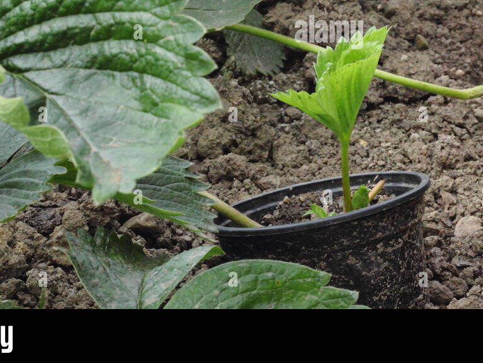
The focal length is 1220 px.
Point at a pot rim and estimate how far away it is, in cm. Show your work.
Position in the image: (337, 217)
Edge pixels: (215, 231), (430, 181)
Apparent size = sqrt((430 - 215)^2 + (231 - 181)^2) = 221 px
Real size ≈ 8.6 cm
Depth = focal length * real size / apparent size = 1220 * 8.6 / 221 = 47.5 cm
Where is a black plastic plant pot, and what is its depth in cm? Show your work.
Position in the image: (345, 238)
Edge pixels: (218, 226), (423, 246)
Apparent size = sqrt((423 - 218)^2 + (246 - 226)^2) = 206 px
Real size ≈ 8.2 cm
Depth = focal length * real size / apparent size = 1220 * 8.2 / 206 = 48.6 cm
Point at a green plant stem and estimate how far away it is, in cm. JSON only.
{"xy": [450, 90], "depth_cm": 58.8}
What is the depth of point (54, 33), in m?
0.401
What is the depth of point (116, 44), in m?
0.395
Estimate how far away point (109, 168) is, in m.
0.371
